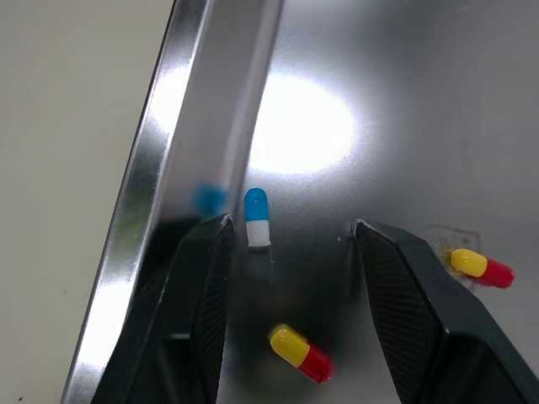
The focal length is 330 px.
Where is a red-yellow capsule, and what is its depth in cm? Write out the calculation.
Position in the image: (300, 353)
Edge pixels: (272, 331), (330, 375)
Apparent span = √((330 - 272)² + (375 - 331)²) = 73 px
True span ≈ 2.2 cm
Depth = focal length · true span / apparent span = 330 · 2.2 / 73 = 9.9 cm
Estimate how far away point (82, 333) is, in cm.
8.0
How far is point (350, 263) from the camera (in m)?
0.106
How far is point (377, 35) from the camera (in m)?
0.120
